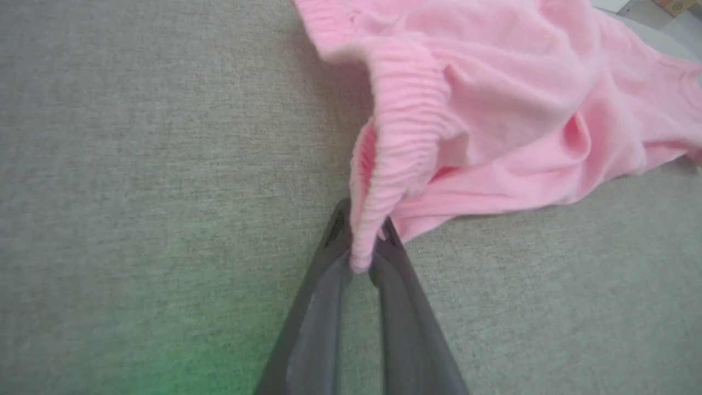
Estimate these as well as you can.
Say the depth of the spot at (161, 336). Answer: 7.6cm.
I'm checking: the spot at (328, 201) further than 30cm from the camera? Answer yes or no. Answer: No.
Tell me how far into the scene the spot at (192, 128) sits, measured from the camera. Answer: 10.3cm.
